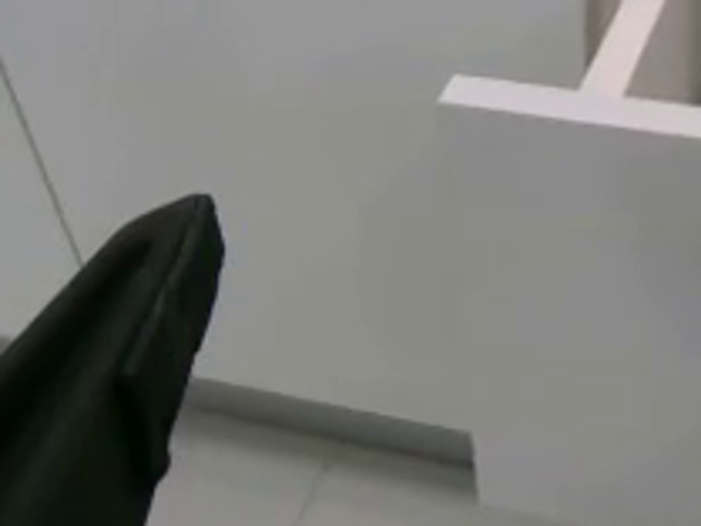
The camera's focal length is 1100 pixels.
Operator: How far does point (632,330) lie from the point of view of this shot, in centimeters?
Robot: Depth: 37.6 centimeters.
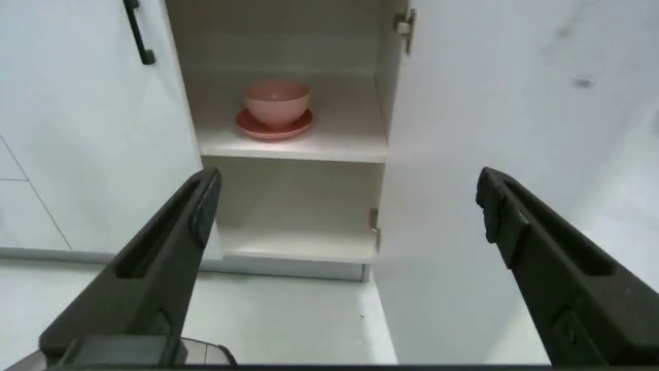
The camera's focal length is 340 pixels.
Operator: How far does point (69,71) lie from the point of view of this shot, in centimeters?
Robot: Depth: 54.8 centimeters.
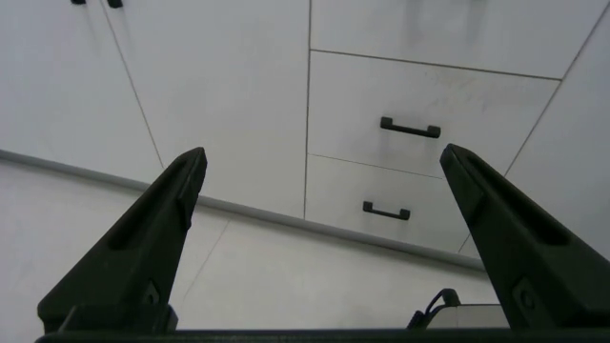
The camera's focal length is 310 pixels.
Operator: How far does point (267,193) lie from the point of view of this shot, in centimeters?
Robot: Depth: 77.2 centimeters.
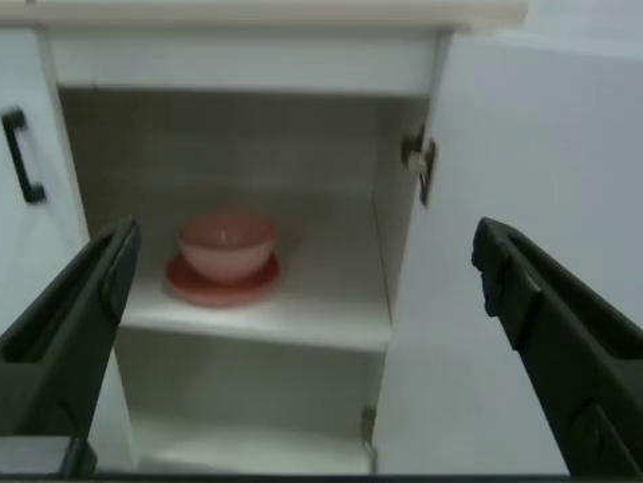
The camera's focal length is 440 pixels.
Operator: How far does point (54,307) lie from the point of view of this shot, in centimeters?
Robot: Depth: 8.4 centimeters.
